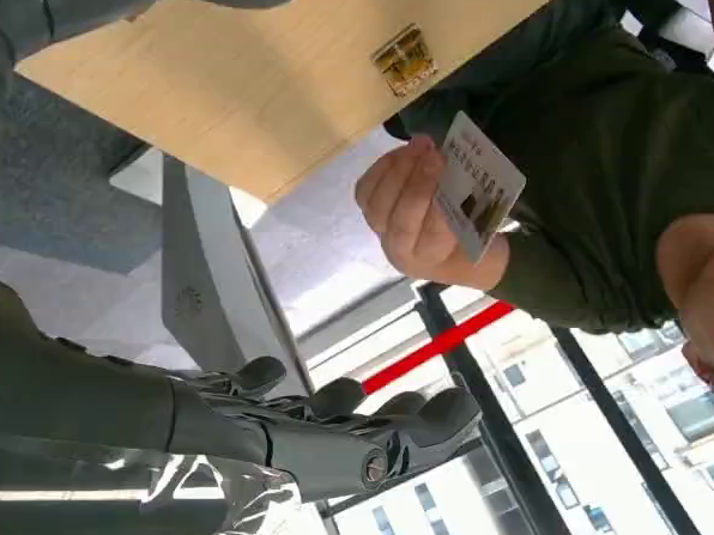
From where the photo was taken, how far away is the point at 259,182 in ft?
2.016

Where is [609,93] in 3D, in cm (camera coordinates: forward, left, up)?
(76.3, -36.4, 25.2)

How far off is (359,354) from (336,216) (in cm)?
140.1

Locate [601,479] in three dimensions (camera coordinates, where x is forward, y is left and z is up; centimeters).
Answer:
(277.6, -130.3, -113.2)

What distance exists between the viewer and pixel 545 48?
2.590ft

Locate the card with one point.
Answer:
(478, 188)

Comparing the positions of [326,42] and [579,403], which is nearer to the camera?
[326,42]

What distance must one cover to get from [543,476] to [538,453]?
127 mm

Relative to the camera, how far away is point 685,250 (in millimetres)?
645

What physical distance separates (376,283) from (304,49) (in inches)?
102.61

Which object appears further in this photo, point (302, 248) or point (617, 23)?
point (302, 248)

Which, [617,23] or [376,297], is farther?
[376,297]

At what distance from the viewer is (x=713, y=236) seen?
0.633 m

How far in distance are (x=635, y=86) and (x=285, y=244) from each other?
1.674 metres

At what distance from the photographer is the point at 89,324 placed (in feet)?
7.115

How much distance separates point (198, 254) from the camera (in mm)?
1332

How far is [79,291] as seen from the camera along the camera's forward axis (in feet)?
6.335

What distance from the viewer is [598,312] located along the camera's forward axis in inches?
28.68
